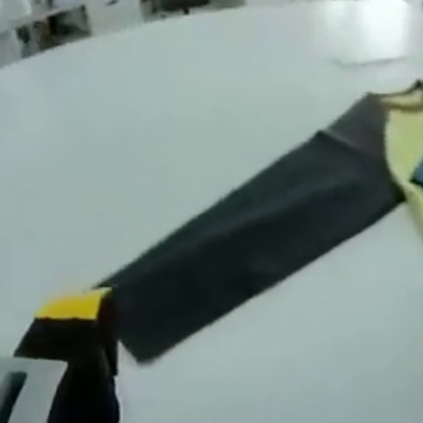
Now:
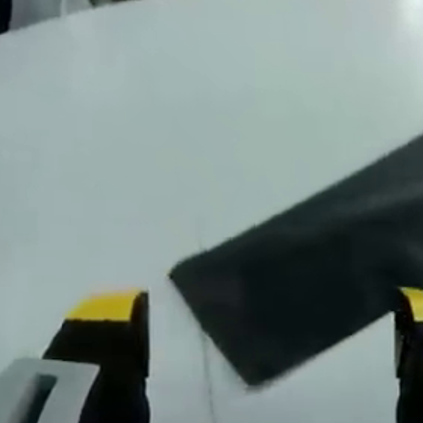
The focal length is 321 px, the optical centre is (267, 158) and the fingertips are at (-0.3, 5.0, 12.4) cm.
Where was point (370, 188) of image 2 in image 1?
[237, 207]
